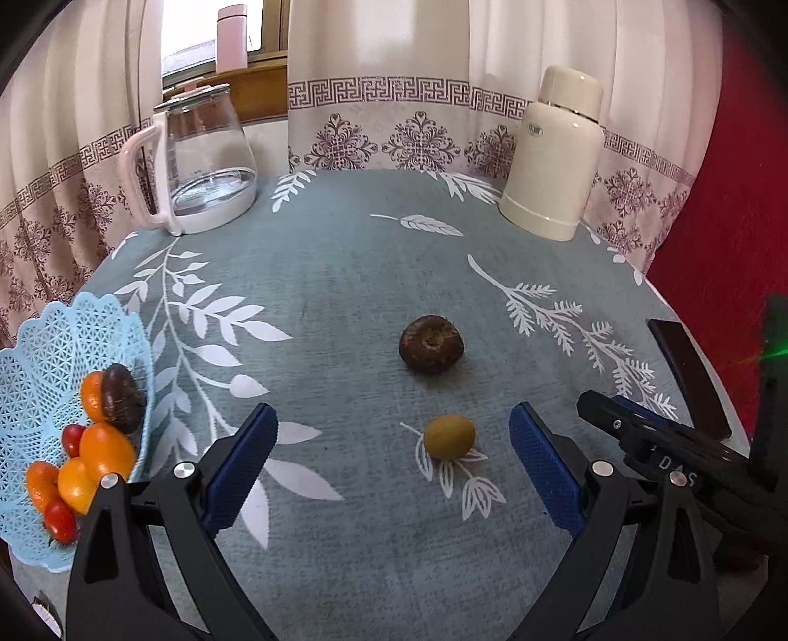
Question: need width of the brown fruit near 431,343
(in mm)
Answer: 42

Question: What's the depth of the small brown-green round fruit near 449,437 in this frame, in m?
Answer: 0.153

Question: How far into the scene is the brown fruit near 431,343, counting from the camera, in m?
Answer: 0.199

